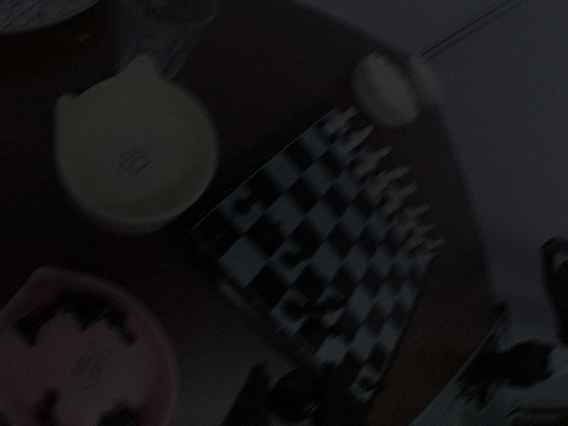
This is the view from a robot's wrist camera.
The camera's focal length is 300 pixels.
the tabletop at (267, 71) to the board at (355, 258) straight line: 25.1 cm.
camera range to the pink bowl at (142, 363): 18.1 cm.
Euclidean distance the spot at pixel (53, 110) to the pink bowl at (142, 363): 22.1 cm.
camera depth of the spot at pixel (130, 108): 22.0 cm.
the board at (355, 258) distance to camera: 32.0 cm.
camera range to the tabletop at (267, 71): 34.3 cm.
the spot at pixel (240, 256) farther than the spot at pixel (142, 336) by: 5.8 cm.
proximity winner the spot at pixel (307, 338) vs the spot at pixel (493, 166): The spot at pixel (307, 338).
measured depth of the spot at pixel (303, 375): 8.5 cm.
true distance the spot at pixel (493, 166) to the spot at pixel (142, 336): 78.0 cm.
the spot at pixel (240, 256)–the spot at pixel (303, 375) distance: 16.6 cm.
